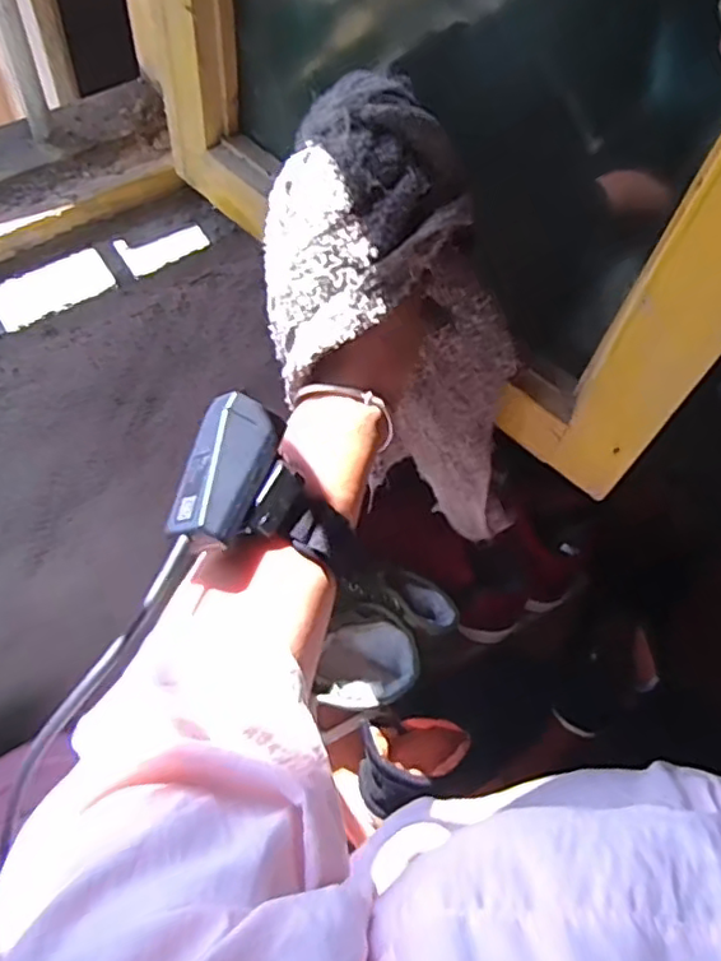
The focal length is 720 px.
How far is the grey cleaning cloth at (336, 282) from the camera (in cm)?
41.2
